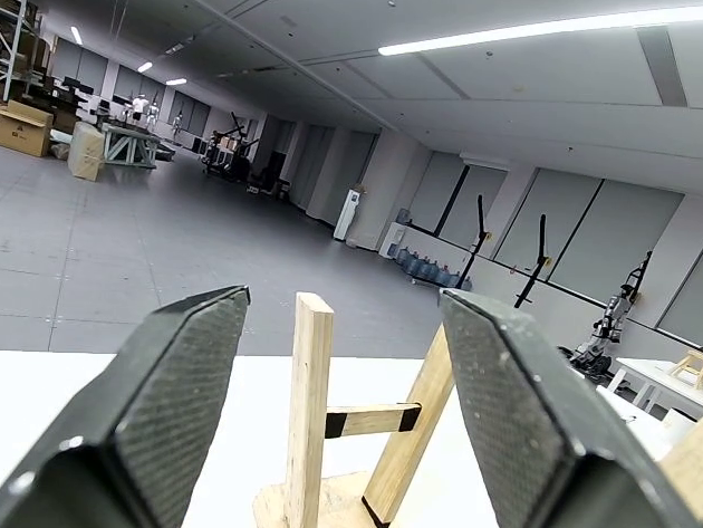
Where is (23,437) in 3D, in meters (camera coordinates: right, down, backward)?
(-0.302, 0.160, -0.299)

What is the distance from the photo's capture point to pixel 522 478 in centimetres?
5.5

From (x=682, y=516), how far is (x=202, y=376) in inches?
3.15

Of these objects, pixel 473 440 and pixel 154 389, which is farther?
pixel 473 440

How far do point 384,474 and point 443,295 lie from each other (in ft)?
0.862

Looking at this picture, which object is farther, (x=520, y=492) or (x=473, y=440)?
(x=473, y=440)

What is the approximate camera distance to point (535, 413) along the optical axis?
53 millimetres

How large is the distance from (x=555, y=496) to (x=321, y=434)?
17.3cm

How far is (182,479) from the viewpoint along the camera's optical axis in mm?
63

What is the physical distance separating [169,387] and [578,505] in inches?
2.67

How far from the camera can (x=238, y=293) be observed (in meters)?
0.095

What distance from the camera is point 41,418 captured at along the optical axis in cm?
32.5

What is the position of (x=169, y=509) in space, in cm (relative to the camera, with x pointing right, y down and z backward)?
(-3.3, 4.4, -5.8)

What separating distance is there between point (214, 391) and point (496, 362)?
0.063 meters

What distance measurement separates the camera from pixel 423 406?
0.259 meters

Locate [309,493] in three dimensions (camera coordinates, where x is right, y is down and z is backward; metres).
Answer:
(-0.026, 0.145, -0.206)

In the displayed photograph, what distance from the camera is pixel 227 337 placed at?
0.086 m

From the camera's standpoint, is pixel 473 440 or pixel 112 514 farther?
pixel 473 440

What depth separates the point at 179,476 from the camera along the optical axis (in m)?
0.062

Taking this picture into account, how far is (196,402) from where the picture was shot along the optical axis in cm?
6.9

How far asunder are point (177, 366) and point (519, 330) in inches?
2.61
